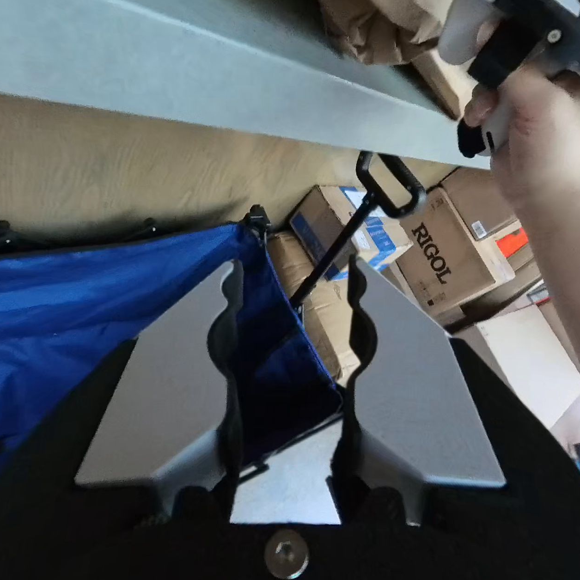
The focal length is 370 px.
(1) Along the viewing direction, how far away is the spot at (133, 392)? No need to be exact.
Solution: About 8 cm from the camera.
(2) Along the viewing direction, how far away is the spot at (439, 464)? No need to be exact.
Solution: About 6 cm from the camera.
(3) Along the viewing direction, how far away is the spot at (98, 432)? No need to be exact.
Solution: About 7 cm from the camera.
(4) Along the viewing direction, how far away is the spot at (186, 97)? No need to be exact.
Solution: About 25 cm from the camera.
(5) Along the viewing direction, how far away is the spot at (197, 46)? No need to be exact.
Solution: About 22 cm from the camera.
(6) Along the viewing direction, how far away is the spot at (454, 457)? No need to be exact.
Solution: About 6 cm from the camera.
